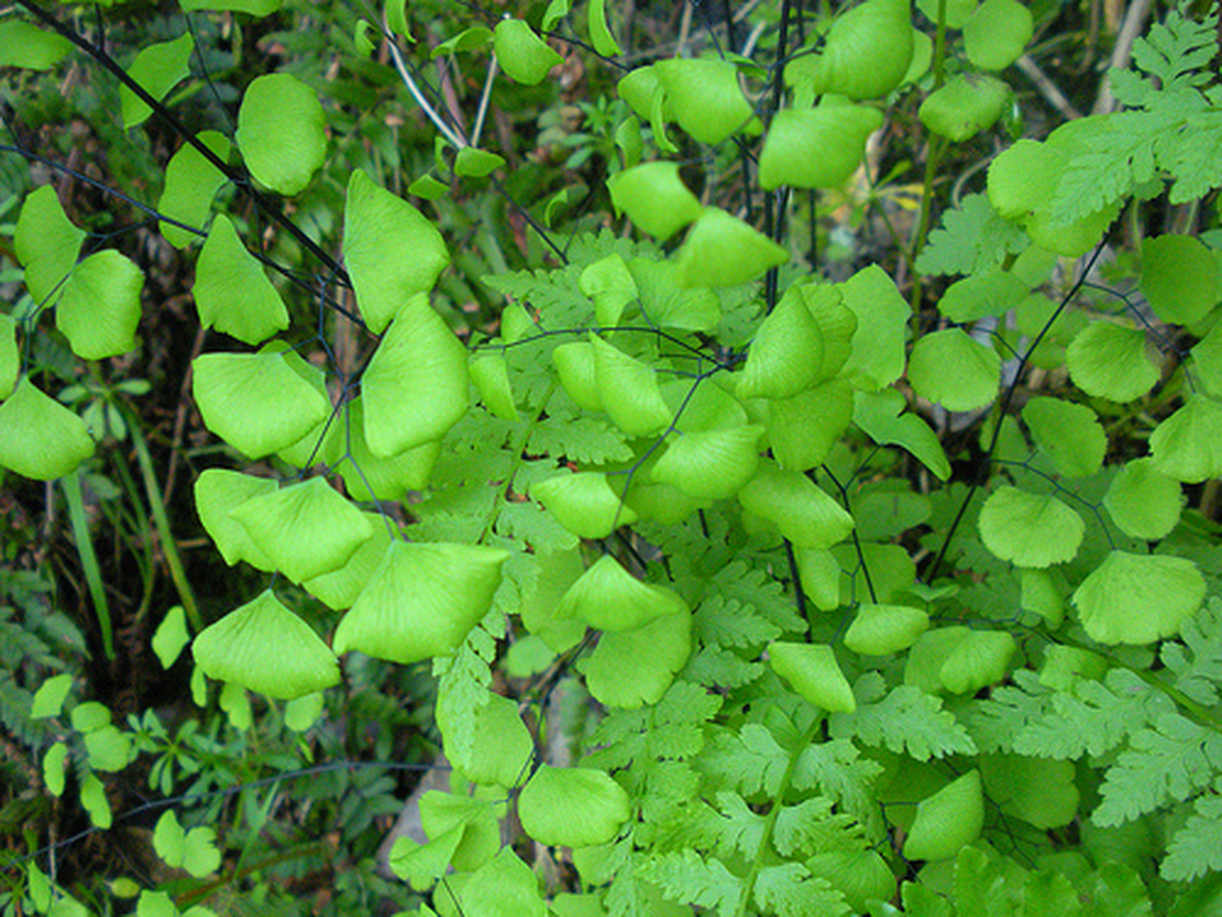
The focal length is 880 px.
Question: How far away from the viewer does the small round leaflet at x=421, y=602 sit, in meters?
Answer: about 0.099 m

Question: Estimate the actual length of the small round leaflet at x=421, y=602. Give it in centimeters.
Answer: about 2.2 cm

